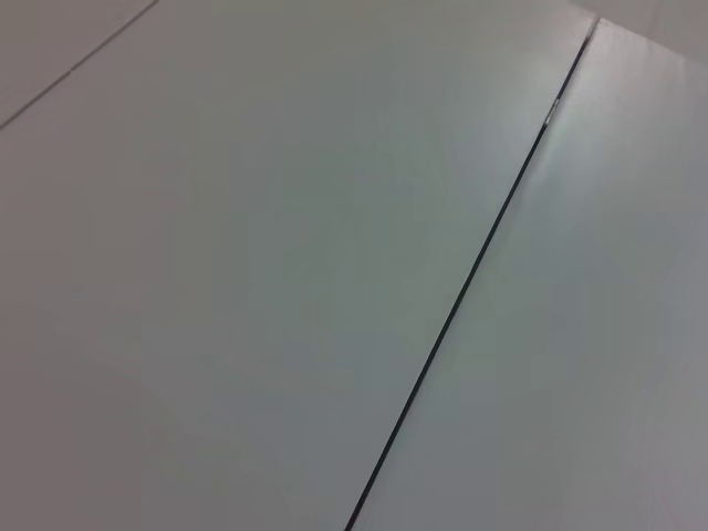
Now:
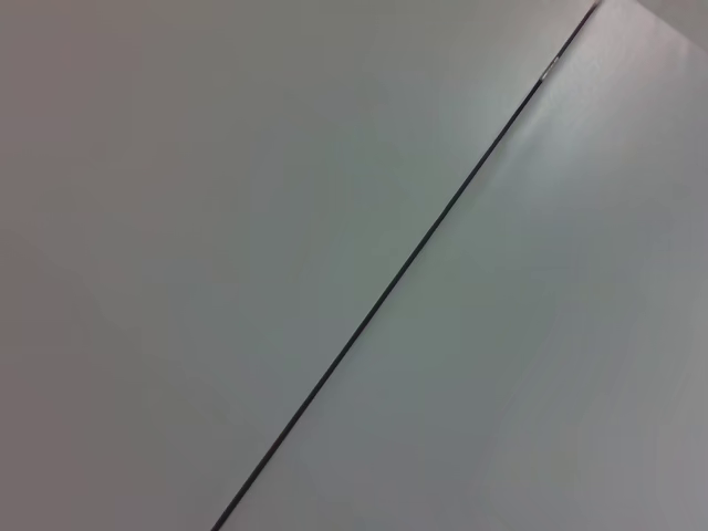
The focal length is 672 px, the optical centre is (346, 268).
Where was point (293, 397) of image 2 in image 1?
[358, 477]
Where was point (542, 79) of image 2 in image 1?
[546, 123]
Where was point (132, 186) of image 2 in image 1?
[179, 297]
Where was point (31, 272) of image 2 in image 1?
[100, 396]
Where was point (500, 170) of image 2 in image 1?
[520, 219]
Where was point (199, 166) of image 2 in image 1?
[237, 267]
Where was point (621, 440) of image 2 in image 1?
[685, 470]
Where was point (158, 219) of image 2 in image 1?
[207, 324]
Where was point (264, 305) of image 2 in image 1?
[317, 391]
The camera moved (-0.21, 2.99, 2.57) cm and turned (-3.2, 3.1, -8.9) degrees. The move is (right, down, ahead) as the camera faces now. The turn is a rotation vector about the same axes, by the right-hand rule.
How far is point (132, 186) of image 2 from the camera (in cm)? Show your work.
In image 1: (179, 297)
Lens distortion: small
Without the rotation = (179, 297) rotated by (3.2, -3.1, 8.9) degrees = (140, 230)
Disparity in y = 230 − 186 = 44 px
Pixels from centre = 230 − 268 = -38 px
Depth = (focal length × move down − pixels from centre × move ahead) ÷ disparity = (672 × 2.99 − (-38) × 2.57) ÷ 44 = (2009.28 − (-97.66)) ÷ 44 = 2106.94 ÷ 44 = 47.9 cm
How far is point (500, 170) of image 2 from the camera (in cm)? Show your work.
In image 1: (520, 219)
Lens distortion: small
Without the rotation = (520, 219) rotated by (3.2, -3.1, 8.9) degrees = (491, 207)
Disparity in y = 207 − 170 = 37 px
Pixels from centre = 207 − 268 = -61 px
Depth = (focal length × move down − pixels from centre × move ahead) ÷ disparity = (672 × 2.99 − (-61) × 2.57) ÷ 37 = (2009.28 − (-156.77)) ÷ 37 = 2166.05 ÷ 37 = 58.5 cm
